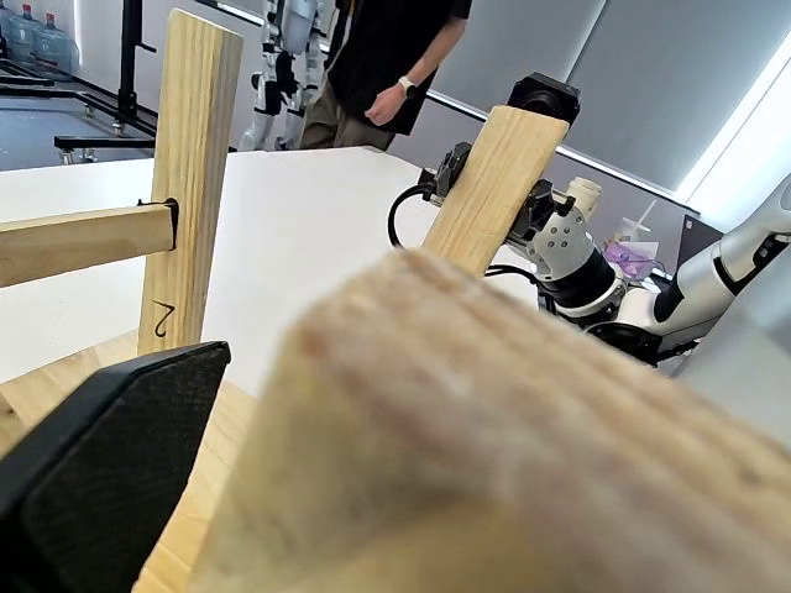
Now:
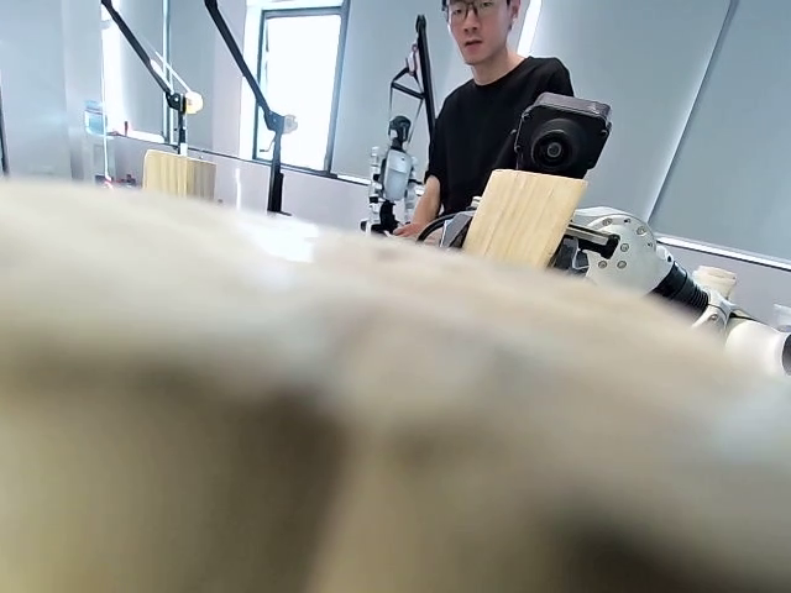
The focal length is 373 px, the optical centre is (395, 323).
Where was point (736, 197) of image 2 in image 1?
[618, 112]
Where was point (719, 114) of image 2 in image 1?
[624, 21]
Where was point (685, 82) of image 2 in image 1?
out of view
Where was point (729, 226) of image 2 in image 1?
[606, 141]
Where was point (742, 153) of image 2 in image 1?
[633, 68]
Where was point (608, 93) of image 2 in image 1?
out of view
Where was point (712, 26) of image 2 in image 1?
out of view
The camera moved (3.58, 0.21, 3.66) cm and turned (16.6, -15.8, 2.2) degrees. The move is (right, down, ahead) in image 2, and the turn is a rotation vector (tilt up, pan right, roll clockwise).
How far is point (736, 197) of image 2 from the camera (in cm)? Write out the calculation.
Same point in image 1: (618, 112)
Lens distortion: small
Without the rotation = (618, 112) rotated by (-16.6, 15.8, -2.2) degrees = (737, 198)
Shift in x = 737 - 736 = 1 px, too small to triangulate
Estimated depth ≈ 195.8 cm
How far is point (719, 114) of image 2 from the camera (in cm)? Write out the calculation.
Same point in image 1: (624, 21)
Lens distortion: small
Without the rotation = (624, 21) rotated by (-16.6, 15.8, -2.2) degrees = (721, 118)
Shift in y = 118 - 114 = 4 px, too small to triangulate
Estimated depth ≈ 191.3 cm
